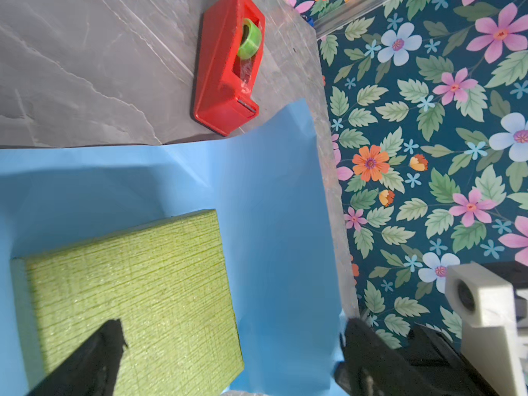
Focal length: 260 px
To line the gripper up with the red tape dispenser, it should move 0.1cm to the left and 9.5cm up.
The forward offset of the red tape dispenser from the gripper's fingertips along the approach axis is 27.6cm.
